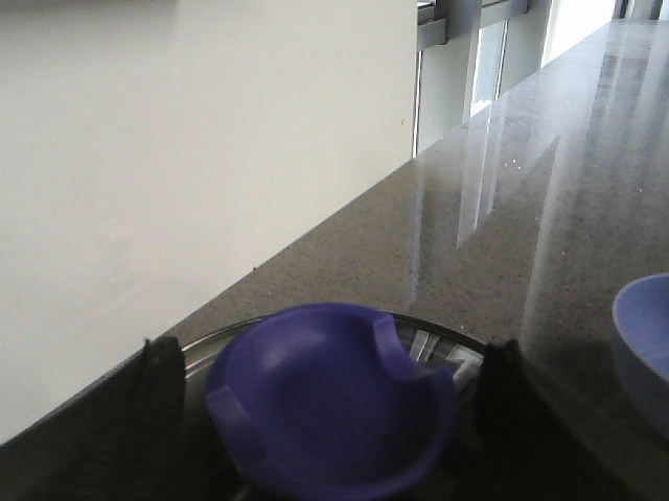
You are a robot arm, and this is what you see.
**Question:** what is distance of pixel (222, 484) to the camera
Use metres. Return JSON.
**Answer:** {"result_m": 0.169}

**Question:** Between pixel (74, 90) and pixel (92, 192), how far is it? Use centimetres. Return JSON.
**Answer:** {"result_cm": 6.5}

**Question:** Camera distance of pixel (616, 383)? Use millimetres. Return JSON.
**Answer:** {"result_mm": 378}

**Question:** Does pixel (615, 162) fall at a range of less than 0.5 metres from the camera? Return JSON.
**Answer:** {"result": false}

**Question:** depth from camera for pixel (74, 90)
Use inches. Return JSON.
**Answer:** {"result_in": 12.3}

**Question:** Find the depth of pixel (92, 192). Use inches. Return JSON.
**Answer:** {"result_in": 13.3}

